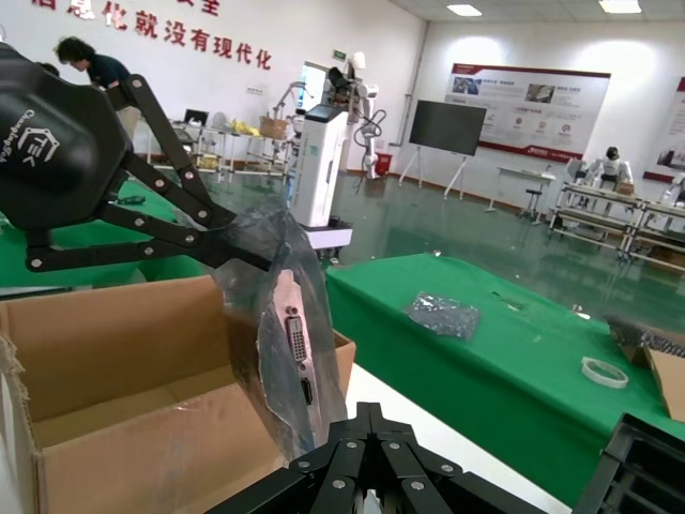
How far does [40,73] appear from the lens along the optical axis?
19.6cm

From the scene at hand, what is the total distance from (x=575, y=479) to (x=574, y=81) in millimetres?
6830

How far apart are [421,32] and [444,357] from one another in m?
7.650

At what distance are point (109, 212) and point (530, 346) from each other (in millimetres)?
988

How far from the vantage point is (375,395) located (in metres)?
0.664

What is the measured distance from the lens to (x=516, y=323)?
1109 mm

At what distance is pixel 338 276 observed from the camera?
1.184 meters

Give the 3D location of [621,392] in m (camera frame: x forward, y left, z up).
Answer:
(0.863, -0.575, -0.276)

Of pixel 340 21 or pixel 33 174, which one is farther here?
pixel 340 21

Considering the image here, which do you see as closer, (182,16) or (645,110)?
(182,16)

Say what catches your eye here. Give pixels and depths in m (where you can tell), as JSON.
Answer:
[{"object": "tape roll", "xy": [605, 371], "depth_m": 0.925}, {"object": "graphics card", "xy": [291, 343]}, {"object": "open brown box", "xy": [130, 354], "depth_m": 0.539}]

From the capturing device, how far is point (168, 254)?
23.1cm

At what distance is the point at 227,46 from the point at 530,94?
4.565 metres

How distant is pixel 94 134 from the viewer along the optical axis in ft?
0.677

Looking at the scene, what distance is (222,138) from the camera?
214.66 inches

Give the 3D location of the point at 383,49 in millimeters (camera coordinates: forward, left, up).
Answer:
(6927, -647, 3487)

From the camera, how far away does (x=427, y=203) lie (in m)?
6.428

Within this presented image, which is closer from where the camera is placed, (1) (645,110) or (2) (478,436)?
(2) (478,436)
